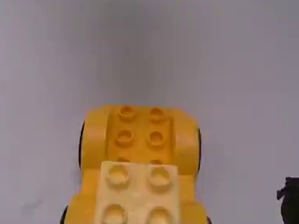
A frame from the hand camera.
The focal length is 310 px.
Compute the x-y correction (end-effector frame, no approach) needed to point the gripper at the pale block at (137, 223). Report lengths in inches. Right 0.1 in, down 0.8 in.
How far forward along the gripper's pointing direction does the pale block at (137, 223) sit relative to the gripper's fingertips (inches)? 0.3 in.
